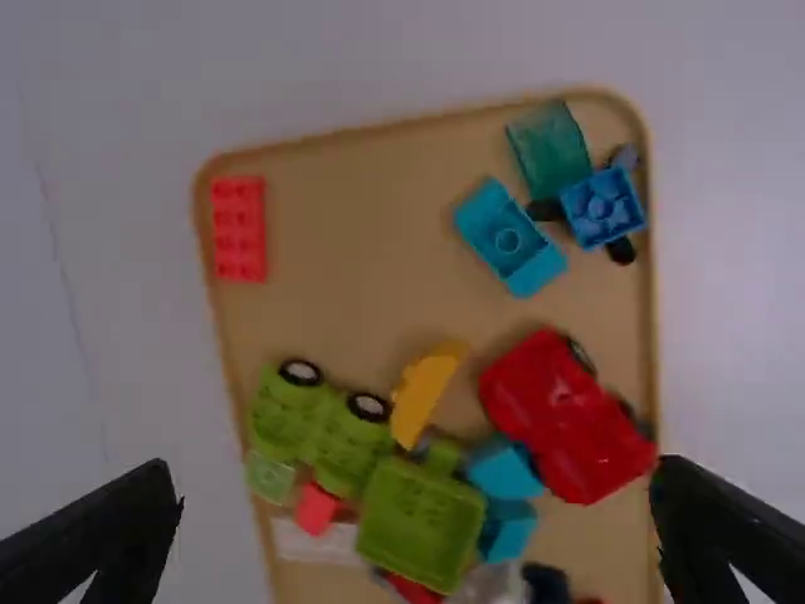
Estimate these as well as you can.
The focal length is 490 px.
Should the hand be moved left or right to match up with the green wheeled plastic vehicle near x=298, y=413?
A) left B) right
A
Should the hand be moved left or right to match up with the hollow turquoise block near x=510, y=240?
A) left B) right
B
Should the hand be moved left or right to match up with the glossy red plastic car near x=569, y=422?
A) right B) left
A
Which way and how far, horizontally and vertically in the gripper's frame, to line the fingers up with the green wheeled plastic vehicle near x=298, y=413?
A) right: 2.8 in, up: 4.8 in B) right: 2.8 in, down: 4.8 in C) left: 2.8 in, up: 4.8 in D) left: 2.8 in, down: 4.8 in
D
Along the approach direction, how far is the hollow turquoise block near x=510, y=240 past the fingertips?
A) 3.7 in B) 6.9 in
B
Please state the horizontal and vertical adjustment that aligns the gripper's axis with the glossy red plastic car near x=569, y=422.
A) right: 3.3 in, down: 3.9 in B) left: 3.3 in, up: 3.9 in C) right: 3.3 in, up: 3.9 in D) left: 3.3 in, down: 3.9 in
A
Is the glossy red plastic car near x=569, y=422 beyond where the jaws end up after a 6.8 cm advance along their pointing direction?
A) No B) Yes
B
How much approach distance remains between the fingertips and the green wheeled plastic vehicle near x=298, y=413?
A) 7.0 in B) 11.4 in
A
